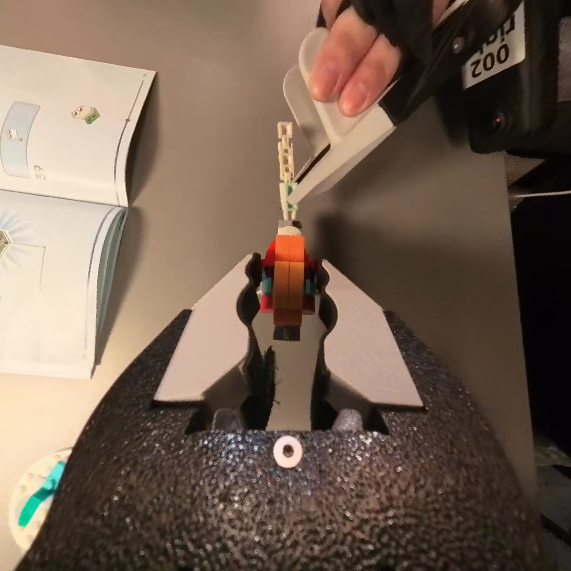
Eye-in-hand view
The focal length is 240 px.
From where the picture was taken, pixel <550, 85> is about 6 in away.
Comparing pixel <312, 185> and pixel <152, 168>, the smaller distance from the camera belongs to pixel <312, 185>.
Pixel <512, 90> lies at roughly 6 in from the camera.
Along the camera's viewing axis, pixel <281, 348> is 7 in out.
